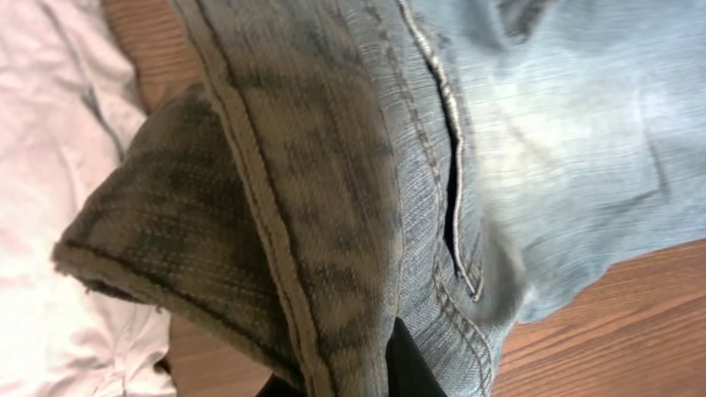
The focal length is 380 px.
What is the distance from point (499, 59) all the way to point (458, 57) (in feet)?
0.11

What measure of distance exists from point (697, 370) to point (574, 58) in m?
0.35

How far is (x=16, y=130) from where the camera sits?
0.797 feet

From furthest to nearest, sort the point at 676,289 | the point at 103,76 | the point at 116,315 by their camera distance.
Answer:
the point at 676,289, the point at 116,315, the point at 103,76

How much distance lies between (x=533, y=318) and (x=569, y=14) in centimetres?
25.2

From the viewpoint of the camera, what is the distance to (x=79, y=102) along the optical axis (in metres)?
0.24

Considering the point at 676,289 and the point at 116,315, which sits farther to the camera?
the point at 676,289

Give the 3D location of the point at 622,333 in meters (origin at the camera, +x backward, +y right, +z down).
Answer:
(-0.354, 0.261, 0.131)

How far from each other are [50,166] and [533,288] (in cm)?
37.7

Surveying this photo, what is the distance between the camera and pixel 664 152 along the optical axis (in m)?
0.31

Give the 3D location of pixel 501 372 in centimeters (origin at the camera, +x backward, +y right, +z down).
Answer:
(-35.7, 14.3, 16.7)

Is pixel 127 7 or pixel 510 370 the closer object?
pixel 127 7

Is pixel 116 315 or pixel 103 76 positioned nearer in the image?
pixel 103 76

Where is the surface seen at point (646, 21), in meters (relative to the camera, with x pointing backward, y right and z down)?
(-0.275, 0.220, -0.133)

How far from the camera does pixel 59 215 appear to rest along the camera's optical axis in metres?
0.26

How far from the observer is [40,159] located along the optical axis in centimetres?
24.8

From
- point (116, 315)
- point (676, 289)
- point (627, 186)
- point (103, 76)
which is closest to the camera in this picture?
point (103, 76)

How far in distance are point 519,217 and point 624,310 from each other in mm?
148

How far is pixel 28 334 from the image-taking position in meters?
0.28

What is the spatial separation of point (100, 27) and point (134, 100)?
4.9cm

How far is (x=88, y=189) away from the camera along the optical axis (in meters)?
0.26

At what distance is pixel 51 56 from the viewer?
24.0 cm

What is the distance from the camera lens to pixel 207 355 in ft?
1.09
